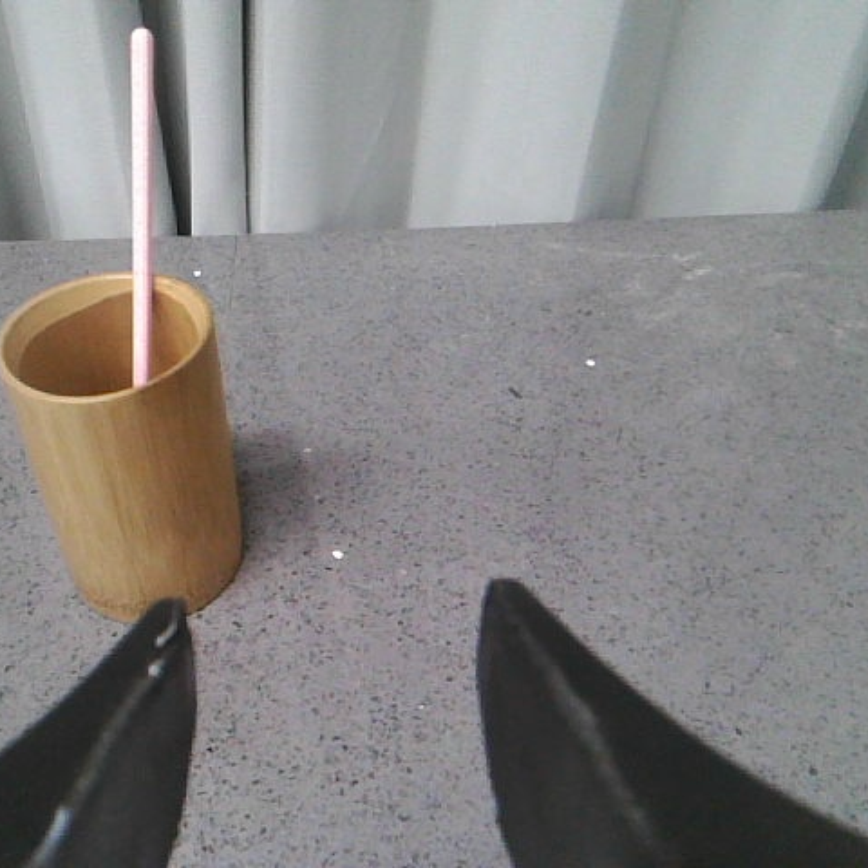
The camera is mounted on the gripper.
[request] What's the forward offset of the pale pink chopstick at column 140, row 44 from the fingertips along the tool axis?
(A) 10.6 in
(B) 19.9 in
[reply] A
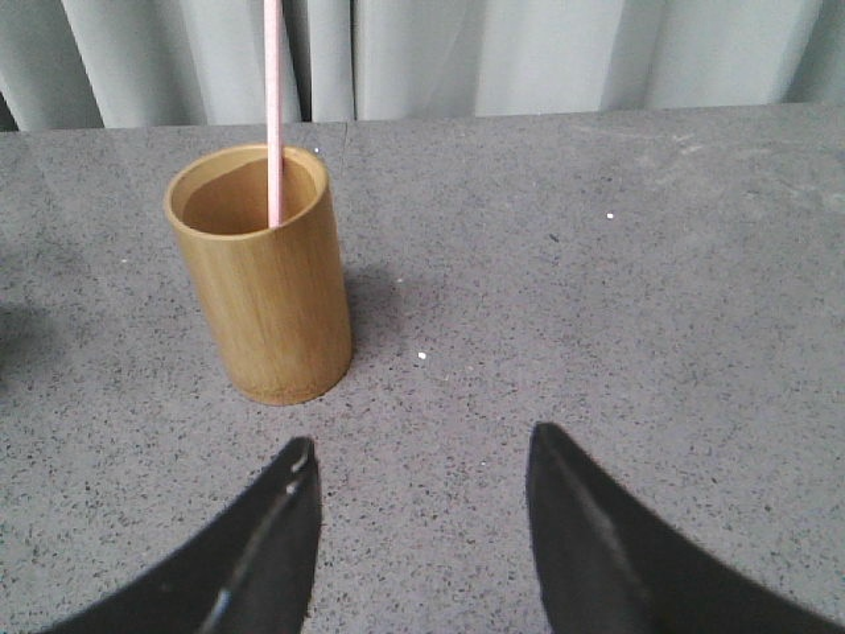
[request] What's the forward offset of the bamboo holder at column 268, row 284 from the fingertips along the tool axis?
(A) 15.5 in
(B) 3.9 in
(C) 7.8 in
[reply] C
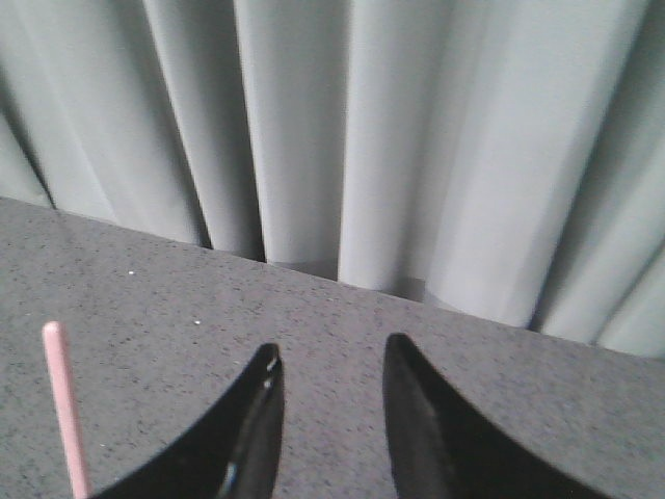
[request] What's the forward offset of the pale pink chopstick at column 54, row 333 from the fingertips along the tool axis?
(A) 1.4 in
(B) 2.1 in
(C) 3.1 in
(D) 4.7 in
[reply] C
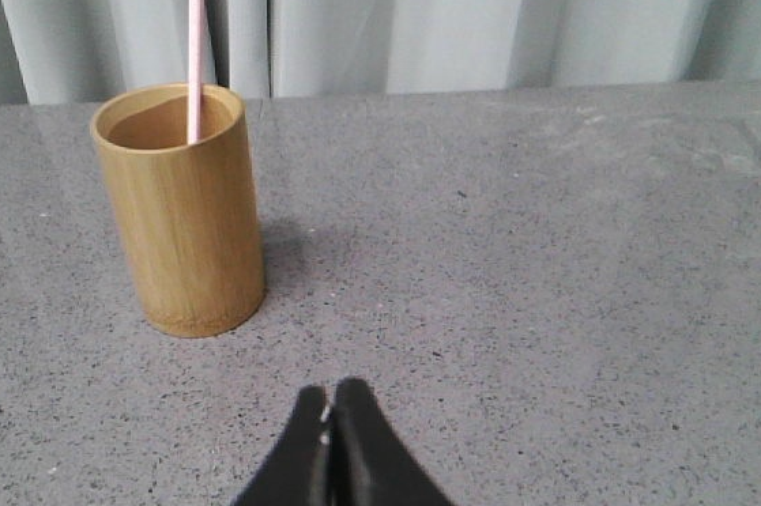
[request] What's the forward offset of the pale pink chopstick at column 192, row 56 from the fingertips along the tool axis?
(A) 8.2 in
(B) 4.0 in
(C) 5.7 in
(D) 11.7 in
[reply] D
